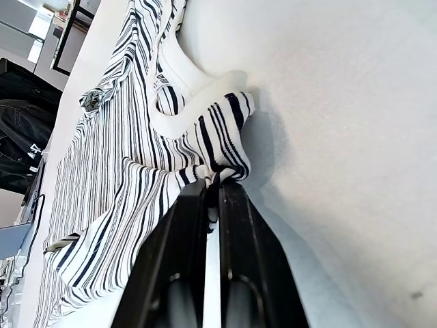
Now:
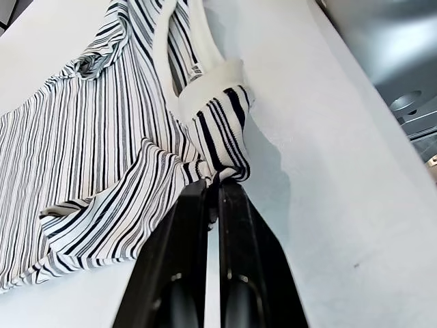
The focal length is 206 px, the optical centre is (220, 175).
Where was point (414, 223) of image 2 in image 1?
out of view
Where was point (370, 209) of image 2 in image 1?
[414, 189]
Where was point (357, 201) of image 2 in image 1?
[390, 179]
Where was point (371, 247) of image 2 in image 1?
[422, 254]
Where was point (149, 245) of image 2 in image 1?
on the gripper
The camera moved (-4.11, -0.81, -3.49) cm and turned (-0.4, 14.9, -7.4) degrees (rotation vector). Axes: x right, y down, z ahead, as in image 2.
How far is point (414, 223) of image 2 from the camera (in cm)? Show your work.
In image 1: out of view, so can't triangulate
Estimated depth ~ 10.7 cm
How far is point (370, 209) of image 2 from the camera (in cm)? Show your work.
In image 1: (414, 189)
Lens distortion: small
With the camera's turn undone = (414, 189) rotated by (0.4, -14.9, 7.4) degrees = (329, 203)
Parallax in x = 329 - 370 = -41 px
Pixels from centre = 329 - 220 = 109 px
Depth = (focal length * move right - pixels from centre * move ahead) / parallax = (206 * (-4.11) - 109 * (-3.49)) / (-41) = (-846.66 - (-380.41)) / (-41) = -466.25 / (-41) = 11.4 cm
